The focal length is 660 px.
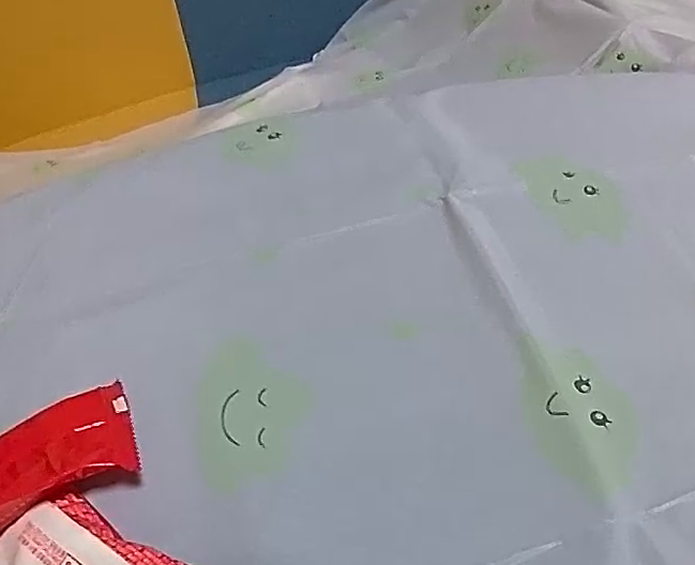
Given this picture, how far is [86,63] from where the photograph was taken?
2.665ft

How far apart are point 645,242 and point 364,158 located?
14.7 cm

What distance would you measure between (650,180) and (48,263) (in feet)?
1.030

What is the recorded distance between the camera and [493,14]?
1.997ft

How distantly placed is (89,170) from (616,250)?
299 millimetres

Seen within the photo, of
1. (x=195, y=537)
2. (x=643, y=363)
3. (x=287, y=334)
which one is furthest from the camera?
(x=287, y=334)

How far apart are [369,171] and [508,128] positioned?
0.084 metres

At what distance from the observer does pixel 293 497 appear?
0.217m

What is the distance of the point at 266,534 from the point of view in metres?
0.208

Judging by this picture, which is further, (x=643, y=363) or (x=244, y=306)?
(x=244, y=306)

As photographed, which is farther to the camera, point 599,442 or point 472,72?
point 472,72

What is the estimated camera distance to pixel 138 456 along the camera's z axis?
0.775ft

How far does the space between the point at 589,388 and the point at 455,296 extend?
0.068 meters

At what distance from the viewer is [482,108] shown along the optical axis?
37.0cm

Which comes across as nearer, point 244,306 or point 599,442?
point 599,442

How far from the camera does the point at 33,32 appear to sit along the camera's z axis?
0.770 m

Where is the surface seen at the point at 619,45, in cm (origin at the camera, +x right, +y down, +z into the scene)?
(20.4, -19.2, 45.5)

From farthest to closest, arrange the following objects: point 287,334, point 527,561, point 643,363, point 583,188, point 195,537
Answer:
point 583,188
point 287,334
point 643,363
point 195,537
point 527,561

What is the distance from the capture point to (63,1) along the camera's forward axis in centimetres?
75.7

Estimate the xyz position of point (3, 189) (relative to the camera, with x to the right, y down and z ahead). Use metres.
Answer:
(-0.374, -0.120, 0.658)

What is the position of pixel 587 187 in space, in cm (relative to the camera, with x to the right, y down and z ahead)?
(11.8, -5.1, 31.3)

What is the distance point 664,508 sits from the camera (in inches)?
7.67

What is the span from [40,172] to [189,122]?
0.190m
